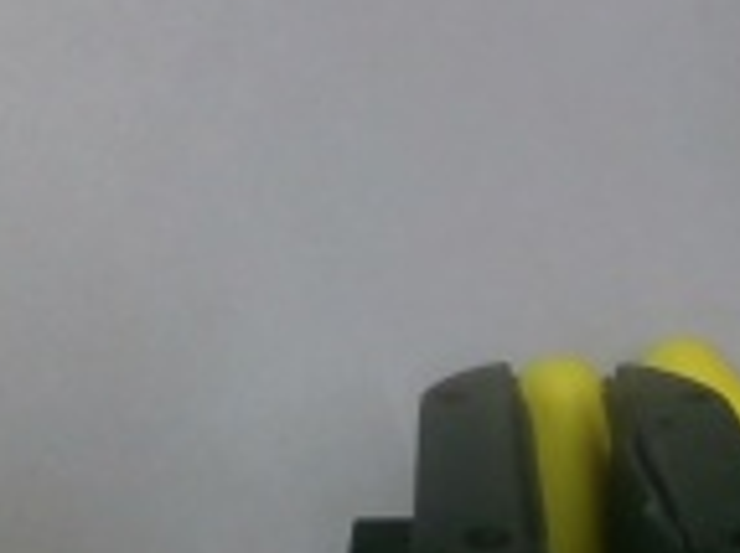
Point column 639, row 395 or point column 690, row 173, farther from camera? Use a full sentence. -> Seen from the camera, of point column 639, row 395 and point column 690, row 173 the further one is point column 690, row 173.
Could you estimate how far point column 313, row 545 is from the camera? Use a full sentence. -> Relative to the camera, point column 313, row 545 sits at a depth of 12.9 centimetres.
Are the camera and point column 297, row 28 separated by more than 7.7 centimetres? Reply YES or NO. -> YES
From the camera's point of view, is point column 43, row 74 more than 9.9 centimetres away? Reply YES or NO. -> YES
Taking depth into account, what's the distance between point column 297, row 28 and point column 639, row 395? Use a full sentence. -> The distance from point column 297, row 28 to point column 639, row 395 is 8.4 centimetres.
